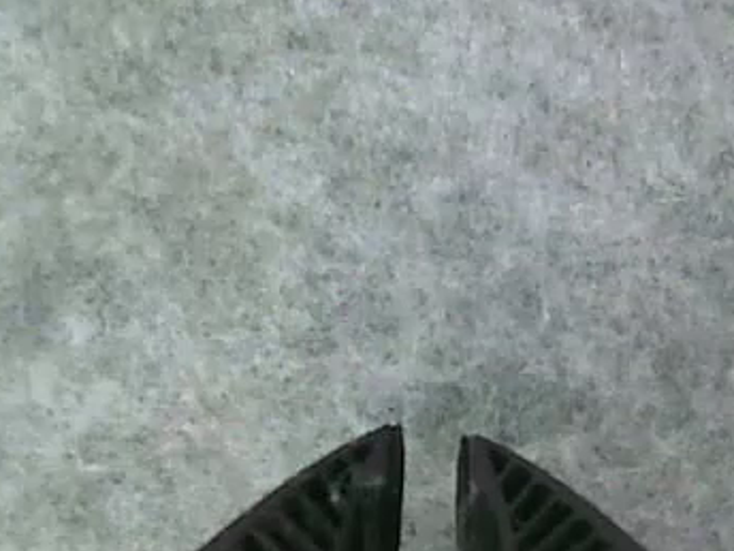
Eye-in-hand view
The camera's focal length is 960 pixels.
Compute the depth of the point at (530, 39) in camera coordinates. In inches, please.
About 5.8 in from the camera.
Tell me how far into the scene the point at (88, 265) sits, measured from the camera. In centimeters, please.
That's 14.5 cm.
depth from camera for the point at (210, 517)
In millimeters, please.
Depth: 139 mm.
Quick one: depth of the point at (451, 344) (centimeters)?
Roughly 14.1 cm.
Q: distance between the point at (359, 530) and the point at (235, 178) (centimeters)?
Close to 5.9 cm.
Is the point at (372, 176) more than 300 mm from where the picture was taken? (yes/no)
no
